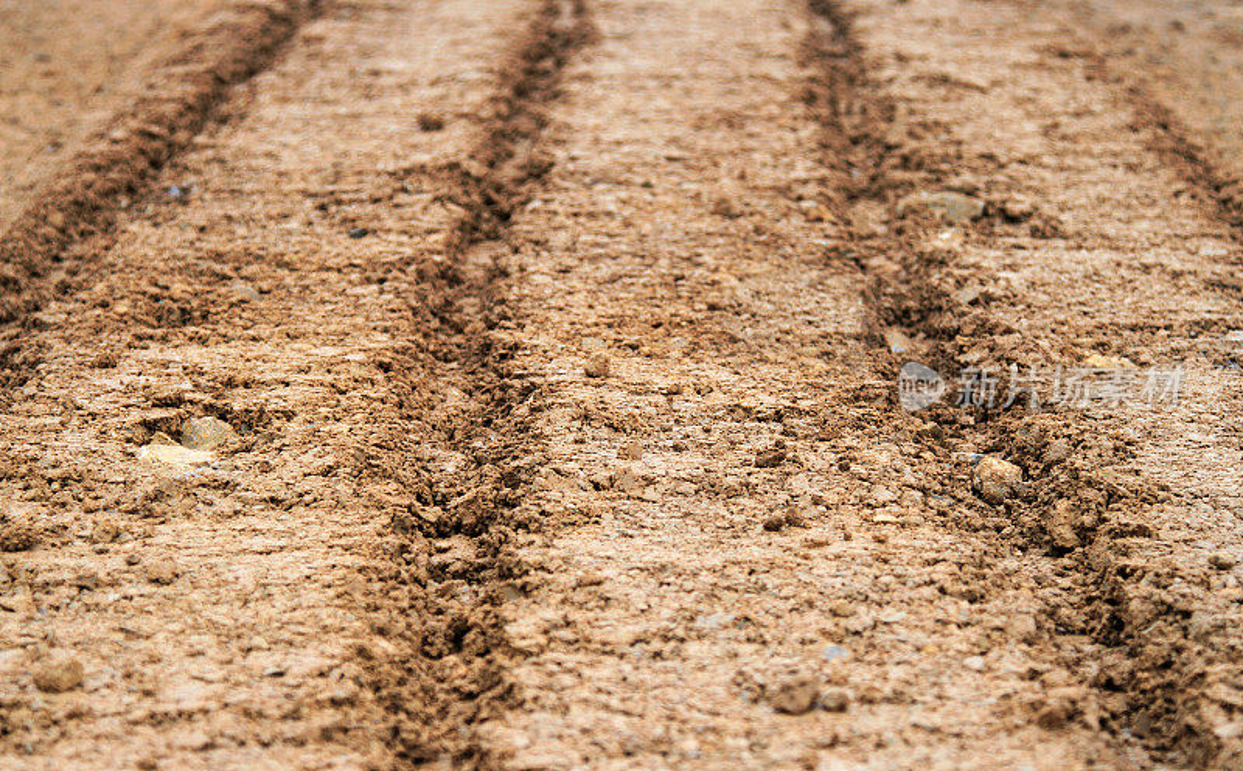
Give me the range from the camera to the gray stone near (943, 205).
The camera sees the gray stone near (943, 205) at a depth of 79.4cm.

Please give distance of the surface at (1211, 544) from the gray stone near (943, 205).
The straight-line distance between the surface at (1211, 544) and the gray stone near (943, 205) is 31.8cm.

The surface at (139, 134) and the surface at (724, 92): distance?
The distance of the surface at (139, 134) from the surface at (724, 92) is about 47.0cm.

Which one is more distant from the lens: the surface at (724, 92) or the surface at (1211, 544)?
Of the surface at (724, 92) and the surface at (1211, 544), the more remote from the camera is the surface at (724, 92).

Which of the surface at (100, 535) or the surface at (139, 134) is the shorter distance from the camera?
Looking at the surface at (100, 535) and the surface at (139, 134), what sits nearer the lens is the surface at (100, 535).

